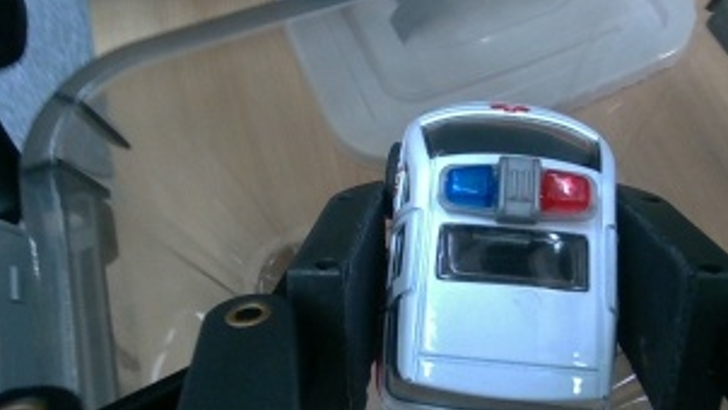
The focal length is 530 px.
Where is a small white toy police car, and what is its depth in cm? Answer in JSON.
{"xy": [500, 319], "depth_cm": 8.2}
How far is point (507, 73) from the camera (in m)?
0.313
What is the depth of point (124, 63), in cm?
31.2
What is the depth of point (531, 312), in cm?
8.3
